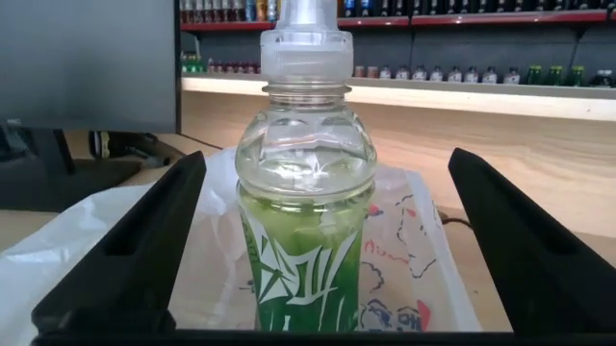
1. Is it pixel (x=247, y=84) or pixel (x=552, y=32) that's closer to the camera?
Pixel (x=247, y=84).
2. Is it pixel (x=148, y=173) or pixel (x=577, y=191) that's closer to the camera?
Pixel (x=577, y=191).
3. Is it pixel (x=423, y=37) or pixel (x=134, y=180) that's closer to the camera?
Pixel (x=134, y=180).
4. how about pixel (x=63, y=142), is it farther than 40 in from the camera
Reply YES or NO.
NO
